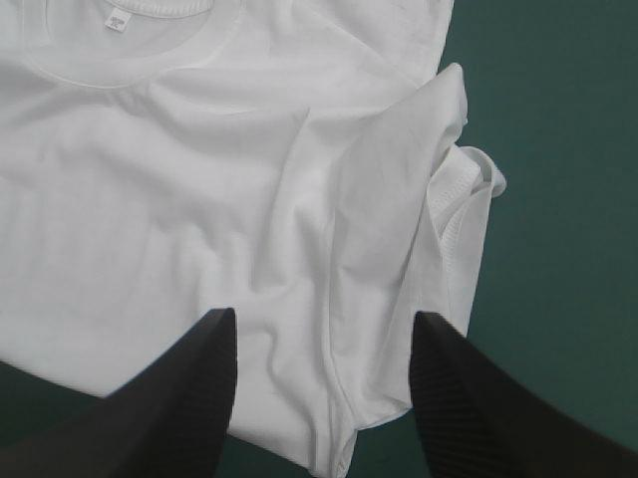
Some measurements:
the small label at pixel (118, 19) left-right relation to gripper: left
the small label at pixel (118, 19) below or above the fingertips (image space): above
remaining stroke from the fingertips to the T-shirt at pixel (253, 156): 22.5 cm
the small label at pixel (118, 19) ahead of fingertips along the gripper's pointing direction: 29.1 cm
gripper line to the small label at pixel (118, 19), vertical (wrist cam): 7.9 cm up
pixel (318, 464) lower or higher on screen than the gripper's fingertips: lower
